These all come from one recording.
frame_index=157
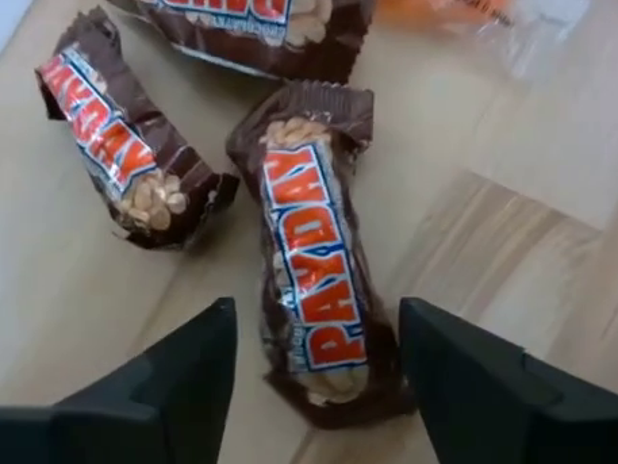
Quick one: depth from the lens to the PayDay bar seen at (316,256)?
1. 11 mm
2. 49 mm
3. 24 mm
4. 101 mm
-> 4. 101 mm
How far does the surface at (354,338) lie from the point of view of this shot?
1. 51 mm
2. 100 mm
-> 2. 100 mm
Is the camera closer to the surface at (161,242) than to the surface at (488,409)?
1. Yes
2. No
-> 2. No
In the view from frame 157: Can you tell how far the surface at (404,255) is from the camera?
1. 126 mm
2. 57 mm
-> 1. 126 mm
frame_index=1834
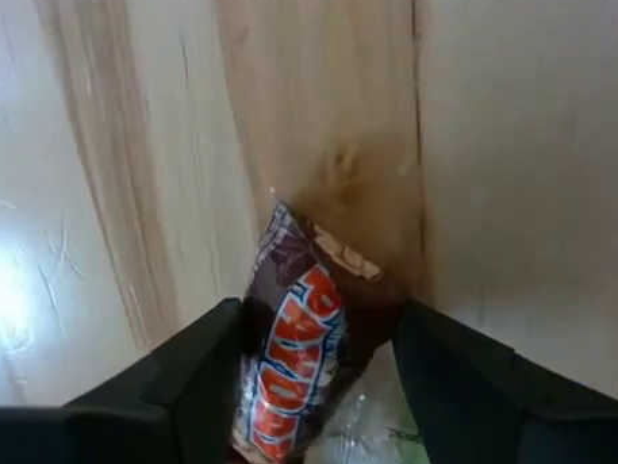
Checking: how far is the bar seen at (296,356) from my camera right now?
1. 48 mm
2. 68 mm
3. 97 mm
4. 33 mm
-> 3. 97 mm
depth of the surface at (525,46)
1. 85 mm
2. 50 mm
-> 1. 85 mm
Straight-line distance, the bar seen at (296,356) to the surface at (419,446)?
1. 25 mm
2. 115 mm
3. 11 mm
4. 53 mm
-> 4. 53 mm
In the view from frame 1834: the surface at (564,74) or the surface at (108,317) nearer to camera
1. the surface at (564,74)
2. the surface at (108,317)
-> 1. the surface at (564,74)
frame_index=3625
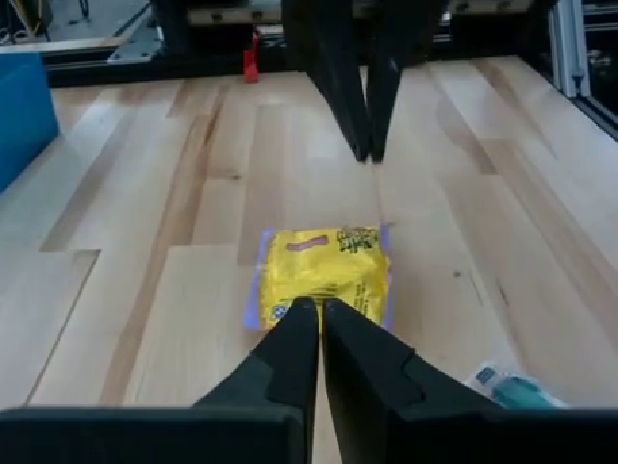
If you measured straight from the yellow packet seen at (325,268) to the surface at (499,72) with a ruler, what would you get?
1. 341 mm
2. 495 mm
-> 1. 341 mm
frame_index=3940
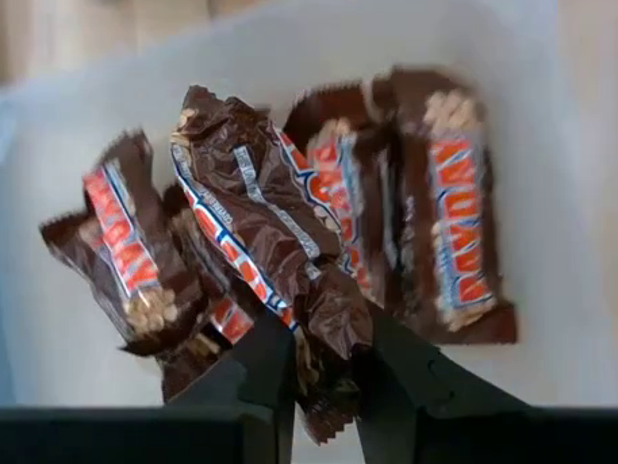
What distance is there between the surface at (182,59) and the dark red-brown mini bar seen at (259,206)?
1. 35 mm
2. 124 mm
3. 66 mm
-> 2. 124 mm
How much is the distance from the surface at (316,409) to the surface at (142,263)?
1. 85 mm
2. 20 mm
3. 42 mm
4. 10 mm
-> 1. 85 mm
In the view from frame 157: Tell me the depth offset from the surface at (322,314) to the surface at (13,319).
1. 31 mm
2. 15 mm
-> 1. 31 mm
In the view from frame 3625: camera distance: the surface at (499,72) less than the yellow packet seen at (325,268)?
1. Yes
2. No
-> 2. No
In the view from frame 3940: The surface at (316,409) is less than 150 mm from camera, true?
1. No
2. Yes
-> 2. Yes
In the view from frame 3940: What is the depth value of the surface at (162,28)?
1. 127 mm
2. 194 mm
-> 2. 194 mm
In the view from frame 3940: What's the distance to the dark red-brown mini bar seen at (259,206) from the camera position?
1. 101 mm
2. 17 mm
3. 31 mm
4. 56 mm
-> 1. 101 mm
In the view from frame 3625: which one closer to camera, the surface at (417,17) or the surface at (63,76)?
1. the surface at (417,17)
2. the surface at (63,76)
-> 1. the surface at (417,17)
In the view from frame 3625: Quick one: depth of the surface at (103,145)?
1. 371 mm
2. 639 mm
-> 1. 371 mm
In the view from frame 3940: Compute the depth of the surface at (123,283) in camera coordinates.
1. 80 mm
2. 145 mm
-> 2. 145 mm
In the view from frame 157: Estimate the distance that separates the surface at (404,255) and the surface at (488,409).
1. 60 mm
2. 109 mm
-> 1. 60 mm
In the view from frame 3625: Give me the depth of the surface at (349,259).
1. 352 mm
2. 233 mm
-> 2. 233 mm
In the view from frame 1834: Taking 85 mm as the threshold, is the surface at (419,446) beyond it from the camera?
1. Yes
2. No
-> 1. Yes
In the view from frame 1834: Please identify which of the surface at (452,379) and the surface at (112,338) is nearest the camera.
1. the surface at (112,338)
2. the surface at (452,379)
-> 2. the surface at (452,379)
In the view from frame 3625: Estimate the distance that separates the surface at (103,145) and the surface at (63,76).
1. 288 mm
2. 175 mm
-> 2. 175 mm
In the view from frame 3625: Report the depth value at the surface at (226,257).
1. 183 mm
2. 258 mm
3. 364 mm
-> 2. 258 mm
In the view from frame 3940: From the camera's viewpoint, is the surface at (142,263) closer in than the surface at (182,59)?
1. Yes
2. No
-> 1. Yes
